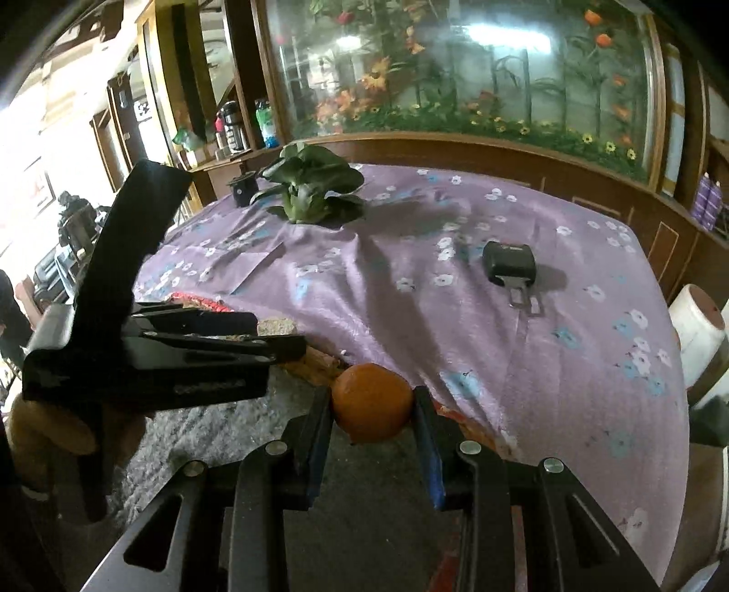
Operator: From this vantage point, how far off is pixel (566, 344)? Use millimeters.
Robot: approx. 185 millimetres
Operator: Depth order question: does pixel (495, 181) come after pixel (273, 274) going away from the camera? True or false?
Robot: true
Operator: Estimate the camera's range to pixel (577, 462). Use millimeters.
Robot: approx. 123 millimetres
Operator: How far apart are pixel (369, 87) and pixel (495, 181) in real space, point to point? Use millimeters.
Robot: approx. 949 millimetres
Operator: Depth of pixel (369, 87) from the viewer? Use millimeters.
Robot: approx. 913 millimetres
